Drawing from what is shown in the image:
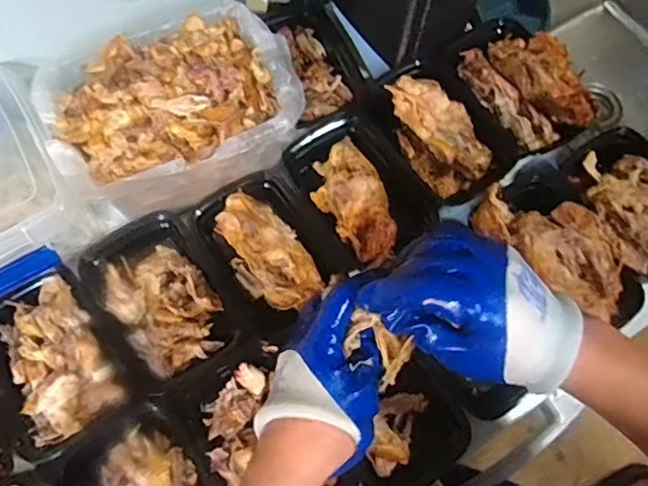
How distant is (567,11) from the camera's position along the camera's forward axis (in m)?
1.454

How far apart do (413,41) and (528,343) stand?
1.732ft

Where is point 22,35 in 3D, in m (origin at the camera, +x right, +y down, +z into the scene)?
(-0.384, -0.265, 0.685)

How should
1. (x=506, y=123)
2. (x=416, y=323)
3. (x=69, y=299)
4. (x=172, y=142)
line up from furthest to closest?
(x=506, y=123) > (x=69, y=299) > (x=172, y=142) > (x=416, y=323)

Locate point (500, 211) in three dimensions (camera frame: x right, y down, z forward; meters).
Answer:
(0.214, -0.039, 0.659)

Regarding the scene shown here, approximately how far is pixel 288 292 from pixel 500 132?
1.246 ft

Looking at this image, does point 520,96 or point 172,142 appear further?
point 520,96

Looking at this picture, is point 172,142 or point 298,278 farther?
point 298,278

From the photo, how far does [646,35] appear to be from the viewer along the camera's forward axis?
1.351 metres

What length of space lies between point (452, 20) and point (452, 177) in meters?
0.224

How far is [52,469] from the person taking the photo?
619 millimetres

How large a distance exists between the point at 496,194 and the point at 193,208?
38.1cm

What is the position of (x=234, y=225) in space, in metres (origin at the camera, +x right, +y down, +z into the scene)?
(-0.115, -0.023, 0.696)

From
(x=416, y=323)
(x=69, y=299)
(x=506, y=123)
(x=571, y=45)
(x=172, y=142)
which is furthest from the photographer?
(x=571, y=45)

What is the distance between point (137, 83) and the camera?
0.599 meters

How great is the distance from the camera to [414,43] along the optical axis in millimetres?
762

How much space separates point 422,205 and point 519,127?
192 mm

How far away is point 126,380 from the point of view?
64.5 cm

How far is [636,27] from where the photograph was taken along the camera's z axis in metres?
1.360

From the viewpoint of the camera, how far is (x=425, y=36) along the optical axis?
0.756 m

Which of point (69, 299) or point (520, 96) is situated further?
point (520, 96)

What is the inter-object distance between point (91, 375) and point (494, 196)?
1.736ft

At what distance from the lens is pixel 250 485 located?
0.368 metres
